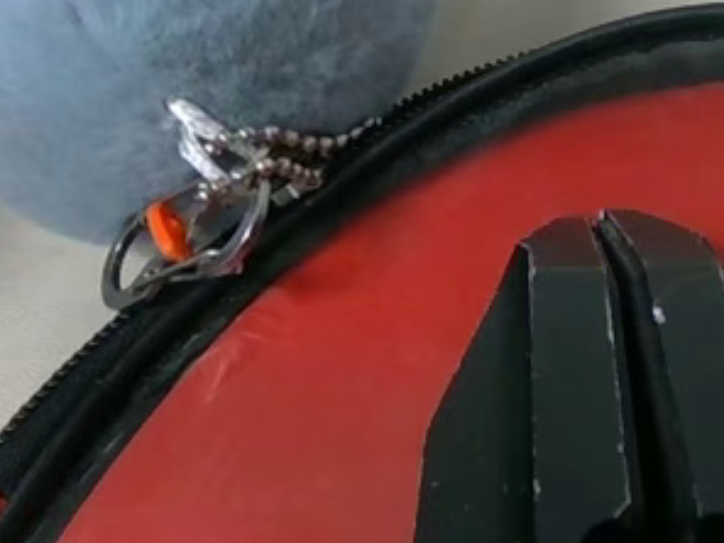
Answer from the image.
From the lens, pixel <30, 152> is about 118 millimetres away.
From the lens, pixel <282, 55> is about 113 millimetres away.
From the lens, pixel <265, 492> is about 106 millimetres away.
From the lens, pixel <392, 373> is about 107 millimetres away.
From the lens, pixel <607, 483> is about 62 millimetres away.
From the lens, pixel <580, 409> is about 67 millimetres away.
